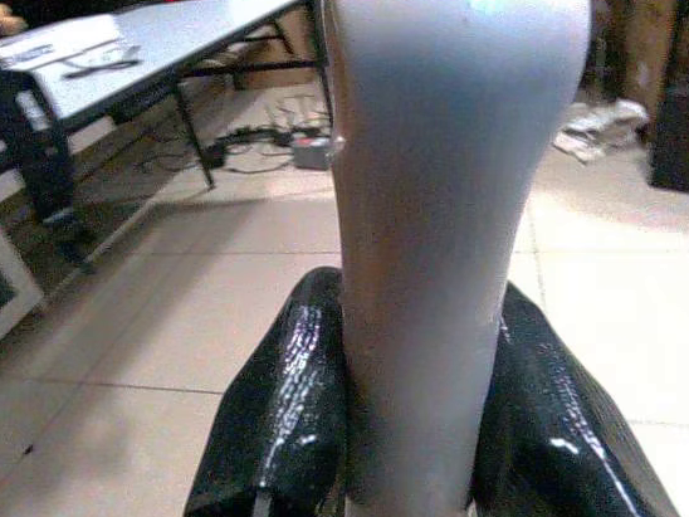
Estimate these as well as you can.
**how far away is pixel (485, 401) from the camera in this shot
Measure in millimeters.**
65

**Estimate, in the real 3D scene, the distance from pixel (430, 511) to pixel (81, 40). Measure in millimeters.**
1164

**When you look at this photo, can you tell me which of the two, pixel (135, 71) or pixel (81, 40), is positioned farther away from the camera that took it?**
pixel (81, 40)

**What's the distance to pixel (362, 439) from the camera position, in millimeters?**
67

